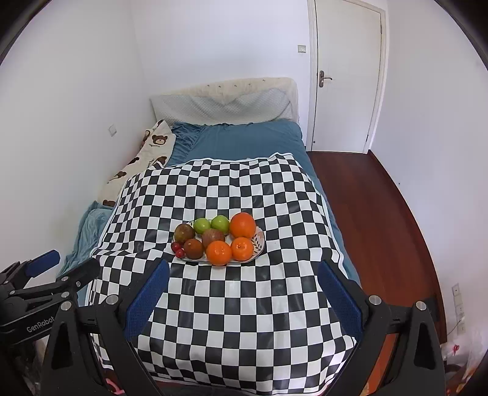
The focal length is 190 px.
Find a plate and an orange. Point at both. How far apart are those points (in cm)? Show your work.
Plate: at (258, 239), depth ≈ 54.3 cm
Orange: at (219, 252), depth ≈ 44.7 cm
Offset in the image plane ≈ 10.4 cm
Depth offset = 54.3 − 44.7 = 9.6 cm
Distance = √(offset in the image plane² + depth offset²) = √(10.4² + 9.6²) = 14.2 cm
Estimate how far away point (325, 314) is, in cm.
37.3
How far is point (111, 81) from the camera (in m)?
1.027
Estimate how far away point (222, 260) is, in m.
0.447
